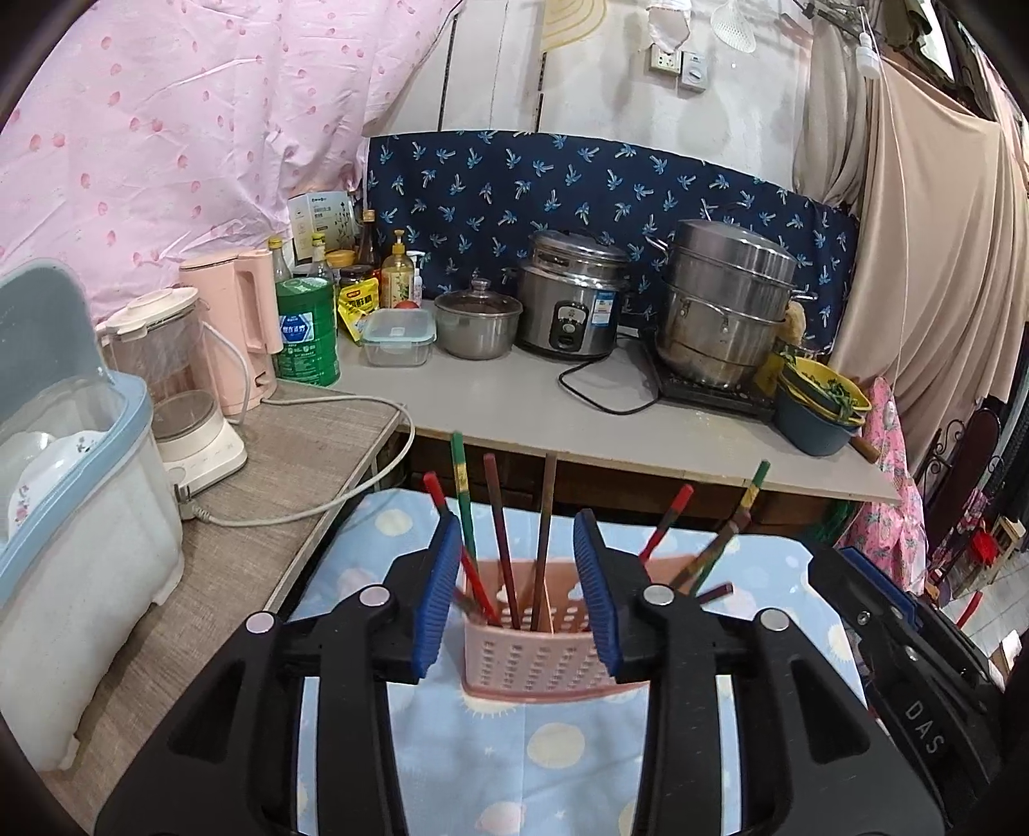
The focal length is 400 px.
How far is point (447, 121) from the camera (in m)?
0.908
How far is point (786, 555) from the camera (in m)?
0.465
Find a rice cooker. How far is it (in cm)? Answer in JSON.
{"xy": [573, 283], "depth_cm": 76.1}
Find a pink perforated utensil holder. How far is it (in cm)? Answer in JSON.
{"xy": [516, 665], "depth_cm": 25.5}
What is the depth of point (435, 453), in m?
0.630
